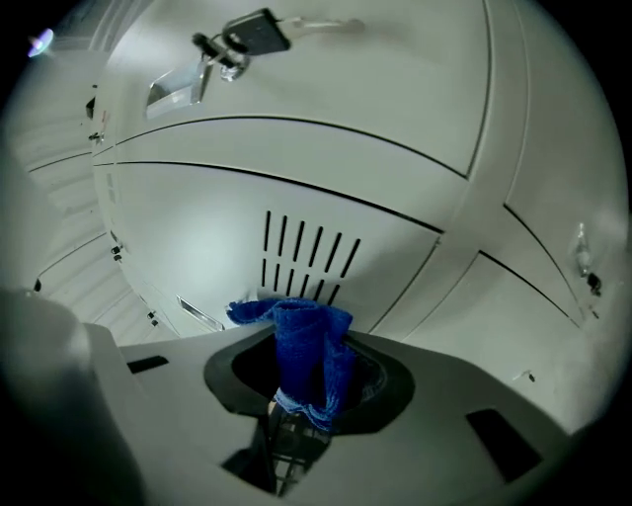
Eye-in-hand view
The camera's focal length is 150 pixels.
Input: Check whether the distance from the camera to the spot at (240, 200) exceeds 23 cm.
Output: no
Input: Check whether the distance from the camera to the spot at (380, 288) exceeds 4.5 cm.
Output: yes
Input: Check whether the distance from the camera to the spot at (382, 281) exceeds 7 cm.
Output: yes
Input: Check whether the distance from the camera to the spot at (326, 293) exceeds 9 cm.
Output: yes
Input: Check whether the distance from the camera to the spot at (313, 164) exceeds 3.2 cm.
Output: yes
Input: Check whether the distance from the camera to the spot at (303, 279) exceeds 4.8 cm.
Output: yes
